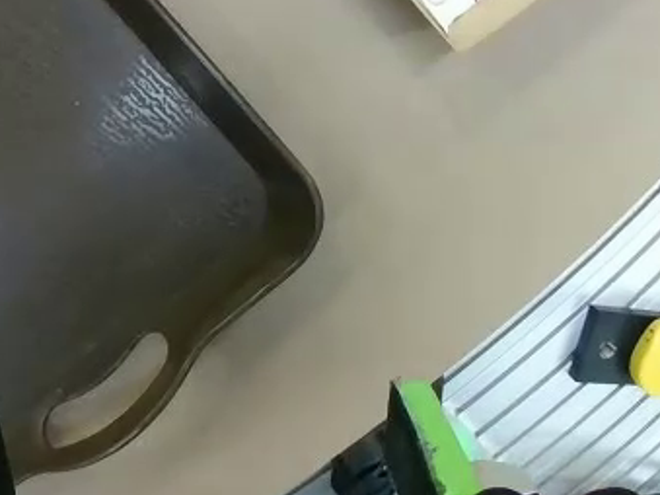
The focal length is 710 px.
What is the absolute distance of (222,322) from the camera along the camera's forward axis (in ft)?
1.049

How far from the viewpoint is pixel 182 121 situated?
0.309 m

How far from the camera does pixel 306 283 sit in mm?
345

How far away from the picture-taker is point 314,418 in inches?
14.46

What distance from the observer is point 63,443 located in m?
0.332

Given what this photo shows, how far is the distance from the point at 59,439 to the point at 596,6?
0.351 m

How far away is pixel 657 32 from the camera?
33.9cm

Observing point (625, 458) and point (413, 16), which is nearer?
point (413, 16)

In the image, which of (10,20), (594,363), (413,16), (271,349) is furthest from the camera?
(594,363)

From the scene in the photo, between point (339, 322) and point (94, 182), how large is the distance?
13.8 centimetres

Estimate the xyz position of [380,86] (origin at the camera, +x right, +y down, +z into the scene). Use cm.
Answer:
(2.5, -7.4, 32.4)

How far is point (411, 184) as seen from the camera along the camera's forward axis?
0.339 m

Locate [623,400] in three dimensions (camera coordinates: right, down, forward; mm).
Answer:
(255, 133, 566)

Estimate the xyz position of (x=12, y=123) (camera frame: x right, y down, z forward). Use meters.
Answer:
(-0.145, -0.056, 0.298)

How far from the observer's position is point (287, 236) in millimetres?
319

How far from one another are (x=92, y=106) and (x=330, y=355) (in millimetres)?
170

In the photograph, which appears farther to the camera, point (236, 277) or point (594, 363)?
point (594, 363)

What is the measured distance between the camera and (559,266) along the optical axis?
0.365m

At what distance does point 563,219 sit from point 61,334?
0.263 m

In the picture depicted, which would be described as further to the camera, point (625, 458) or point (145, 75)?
point (625, 458)

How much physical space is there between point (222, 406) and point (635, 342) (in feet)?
1.157

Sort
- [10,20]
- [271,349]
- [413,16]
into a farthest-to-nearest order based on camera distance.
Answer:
[271,349]
[413,16]
[10,20]

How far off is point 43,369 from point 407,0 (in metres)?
0.256
